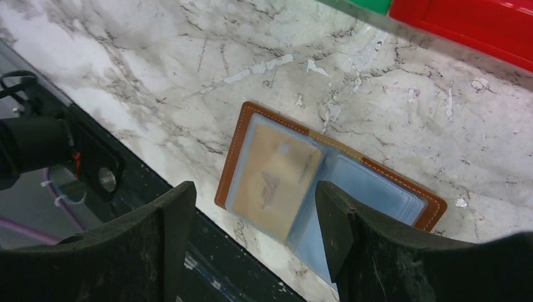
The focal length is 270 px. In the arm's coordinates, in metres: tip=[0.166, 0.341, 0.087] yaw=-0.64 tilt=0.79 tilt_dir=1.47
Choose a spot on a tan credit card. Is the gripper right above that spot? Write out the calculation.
Tan credit card: at (282, 163)
Where the gripper would land: (296, 161)
Error right in the image ≈ -0.011 m
Error up in the image ≈ -0.003 m
Image right, in the arm's axes = (cos(yaw), sin(yaw)) = (cos(-0.64), sin(-0.64)) = (0.802, -0.597)
Image up, in the arm's axes = (-sin(yaw), cos(yaw)) = (0.597, 0.802)
Move = error right · image right + error up · image up = -0.011 · (0.802, -0.597) + (-0.003) · (0.597, 0.802) = (-0.011, 0.004) m
Goal = tip + move = (0.166, 0.341) + (-0.011, 0.004) = (0.155, 0.345) m
Length of the move = √((-0.011)² + 0.004²) = 0.012 m
Lined up (within 0.02 m)? 0.012 < 0.02, so yes
